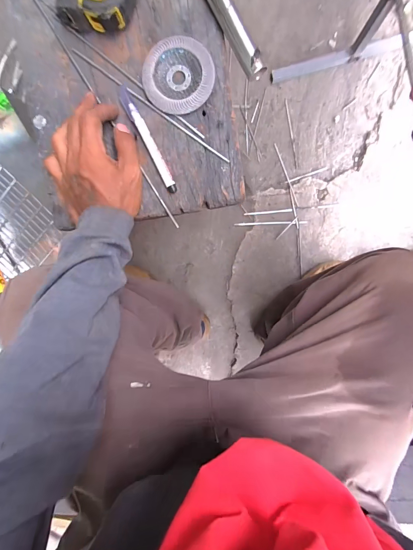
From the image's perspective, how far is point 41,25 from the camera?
35.3 centimetres

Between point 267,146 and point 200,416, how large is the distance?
0.638 m

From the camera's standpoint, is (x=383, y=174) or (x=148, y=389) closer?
(x=148, y=389)

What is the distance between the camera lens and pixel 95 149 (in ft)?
1.037

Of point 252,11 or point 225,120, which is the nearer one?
point 225,120

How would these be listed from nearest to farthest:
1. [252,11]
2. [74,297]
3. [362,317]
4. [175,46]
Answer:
[74,297]
[362,317]
[175,46]
[252,11]

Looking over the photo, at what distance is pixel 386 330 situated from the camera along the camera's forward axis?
11.70 inches

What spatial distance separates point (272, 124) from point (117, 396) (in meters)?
0.685

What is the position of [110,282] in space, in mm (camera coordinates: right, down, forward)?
(-99, 8, 309)

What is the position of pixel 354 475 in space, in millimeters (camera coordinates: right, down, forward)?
(157, 213, 318)

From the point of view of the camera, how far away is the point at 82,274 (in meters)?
0.296

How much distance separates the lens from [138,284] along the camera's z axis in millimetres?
512

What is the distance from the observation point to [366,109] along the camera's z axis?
2.332 ft

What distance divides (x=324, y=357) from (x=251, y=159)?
1.843 feet

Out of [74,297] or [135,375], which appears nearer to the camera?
[74,297]

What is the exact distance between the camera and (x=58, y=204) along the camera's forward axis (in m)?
0.377

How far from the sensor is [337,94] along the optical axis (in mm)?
711

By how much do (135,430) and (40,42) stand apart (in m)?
0.473

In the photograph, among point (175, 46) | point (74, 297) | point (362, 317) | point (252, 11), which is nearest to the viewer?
point (74, 297)

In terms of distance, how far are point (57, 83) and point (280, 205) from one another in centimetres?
53.7

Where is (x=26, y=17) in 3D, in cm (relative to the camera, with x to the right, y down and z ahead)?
(-21.4, -30.6, 35.7)

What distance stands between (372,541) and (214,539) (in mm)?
92

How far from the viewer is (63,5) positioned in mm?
314
